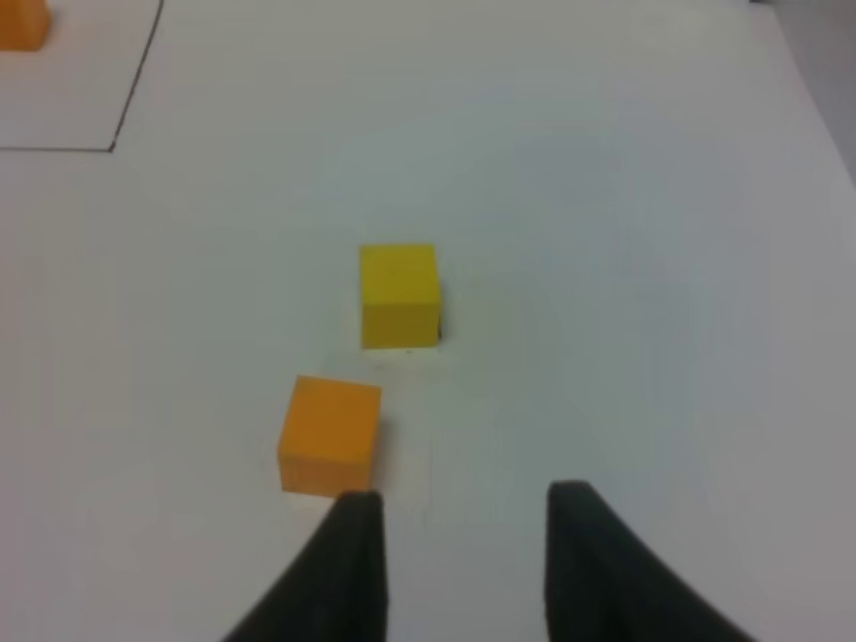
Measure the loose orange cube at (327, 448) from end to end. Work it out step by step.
True size ≈ 5.2 cm
Edges: (321, 495), (336, 381)
Apparent size = √((336 − 321)² + (495 − 381)²) = 115 px
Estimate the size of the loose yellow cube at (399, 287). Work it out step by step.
True size ≈ 5.5 cm
Edges: (398, 244), (402, 348)
Apparent size = √((402 − 398)² + (348 − 244)²) = 104 px
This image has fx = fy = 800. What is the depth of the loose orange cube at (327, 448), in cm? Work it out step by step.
Depth = focal length × true size / apparent size = 800 × 5.2 / 115 = 36.2 cm
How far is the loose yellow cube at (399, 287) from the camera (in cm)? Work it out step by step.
Depth = focal length × true size / apparent size = 800 × 5.5 / 104 = 42.3 cm
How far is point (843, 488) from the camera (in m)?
0.388
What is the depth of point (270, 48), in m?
0.600
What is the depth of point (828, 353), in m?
0.441
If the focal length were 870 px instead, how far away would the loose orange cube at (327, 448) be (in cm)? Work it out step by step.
Depth = focal length × true size / apparent size = 870 × 5.2 / 115 = 39.3 cm
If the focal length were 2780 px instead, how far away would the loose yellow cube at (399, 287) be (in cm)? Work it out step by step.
Depth = focal length × true size / apparent size = 2780 × 5.5 / 104 = 147.0 cm
